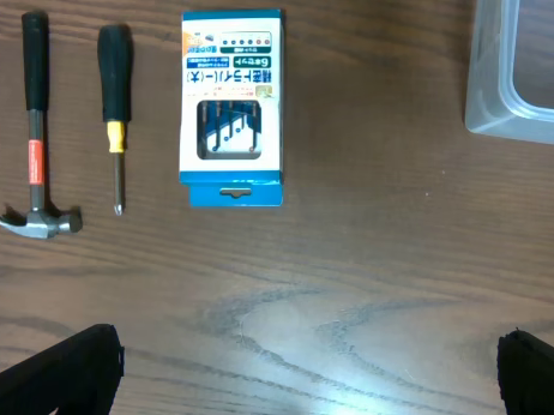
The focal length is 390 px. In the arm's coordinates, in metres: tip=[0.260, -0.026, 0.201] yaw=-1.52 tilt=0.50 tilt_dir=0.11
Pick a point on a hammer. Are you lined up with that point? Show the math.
Hammer: pixel (42, 224)
Going straight down, the gripper lands at: (318, 265)
Offset right in the picture ≈ -0.219 m
Offset up in the picture ≈ 0.031 m
Picture right, in the arm's axes = (cos(yaw), sin(yaw)) = (cos(-1.52), sin(-1.52)) = (0.051, -0.999)
Picture up, in the arm's axes = (-sin(yaw), cos(yaw)) = (0.999, 0.051)
Move = offset right * picture right + offset up * picture up = -0.219 * (0.051, -0.999) + 0.031 * (0.999, 0.051) = (0.020, 0.220) m
Goal = tip + move = (0.260, -0.026) + (0.020, 0.220) = (0.280, 0.194) m
Length of the move = sqrt(0.020^2 + 0.220^2) = 0.221 m
Lined up (within 0.02 m)? 0.221 >= 0.02, so no
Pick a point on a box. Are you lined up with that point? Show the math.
Box: pixel (232, 38)
Going straight down, the gripper lands at: (318, 265)
Offset right in the picture ≈ -0.066 m
Offset up in the picture ≈ 0.172 m
Picture right, in the arm's axes = (cos(yaw), sin(yaw)) = (cos(-1.52), sin(-1.52)) = (0.051, -0.999)
Picture up, in the arm's axes = (-sin(yaw), cos(yaw)) = (0.999, 0.051)
Move = offset right * picture right + offset up * picture up = -0.066 * (0.051, -0.999) + 0.172 * (0.999, 0.051) = (0.168, 0.075) m
Goal = tip + move = (0.260, -0.026) + (0.168, 0.075) = (0.428, 0.049) m
Length of the move = sqrt(0.168^2 + 0.075^2) = 0.184 m
Lined up (within 0.02 m)? 0.184 >= 0.02, so no
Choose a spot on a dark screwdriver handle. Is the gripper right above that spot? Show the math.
Dark screwdriver handle: pixel (114, 41)
Going straight down, the gripper lands at: (318, 265)
Offset right in the picture ≈ -0.163 m
Offset up in the picture ≈ 0.178 m
Picture right, in the arm's axes = (cos(yaw), sin(yaw)) = (cos(-1.52), sin(-1.52)) = (0.051, -0.999)
Picture up, in the arm's axes = (-sin(yaw), cos(yaw)) = (0.999, 0.051)
Move = offset right * picture right + offset up * picture up = -0.163 * (0.051, -0.999) + 0.178 * (0.999, 0.051) = (0.170, 0.172) m
Goal = tip + move = (0.260, -0.026) + (0.170, 0.172) = (0.430, 0.146) m
Length of the move = sqrt(0.170^2 + 0.172^2) = 0.242 m
Lined up (within 0.02 m)? 0.242 >= 0.02, so no
